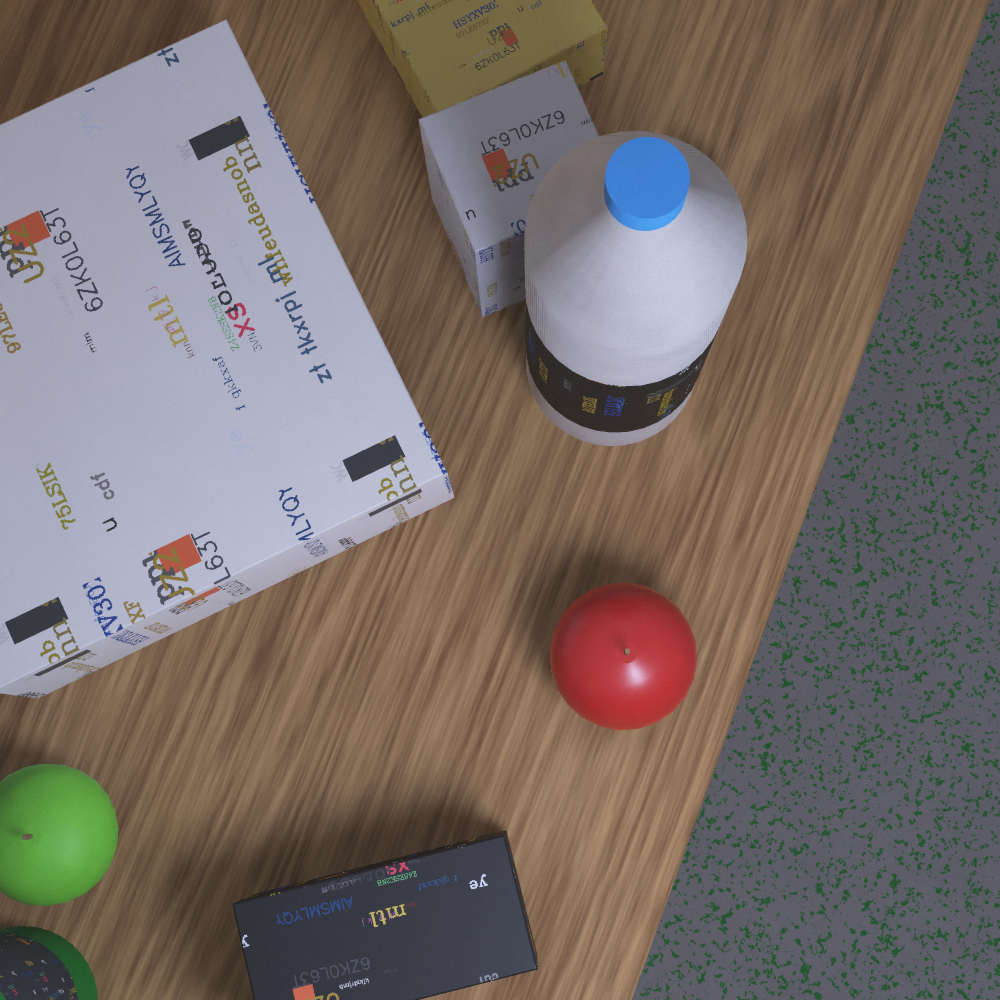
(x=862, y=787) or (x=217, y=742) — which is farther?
(x=862, y=787)

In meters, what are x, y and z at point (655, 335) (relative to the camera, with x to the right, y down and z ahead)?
(0.060, -0.064, 0.749)

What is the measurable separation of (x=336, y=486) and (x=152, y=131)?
0.194 m

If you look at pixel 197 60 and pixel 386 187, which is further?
pixel 386 187

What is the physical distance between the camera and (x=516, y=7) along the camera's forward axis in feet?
3.112

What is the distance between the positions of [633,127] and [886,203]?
5.40 inches

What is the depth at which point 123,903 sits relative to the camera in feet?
3.137

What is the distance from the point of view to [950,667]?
5.592 feet

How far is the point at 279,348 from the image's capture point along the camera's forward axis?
0.907 meters

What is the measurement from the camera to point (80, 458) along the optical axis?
901 mm

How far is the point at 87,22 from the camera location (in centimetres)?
102.0

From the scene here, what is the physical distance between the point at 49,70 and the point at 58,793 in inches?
15.04

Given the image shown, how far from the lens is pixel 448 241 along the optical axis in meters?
1.000

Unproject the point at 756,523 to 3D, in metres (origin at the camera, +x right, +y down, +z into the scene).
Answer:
(0.130, 0.012, 0.977)

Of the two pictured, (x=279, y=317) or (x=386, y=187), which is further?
(x=386, y=187)

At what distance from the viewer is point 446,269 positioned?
0.998 m

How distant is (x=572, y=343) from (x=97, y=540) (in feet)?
0.847

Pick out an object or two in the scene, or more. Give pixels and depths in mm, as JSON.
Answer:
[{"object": "bottle", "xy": [627, 282], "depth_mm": 724}]
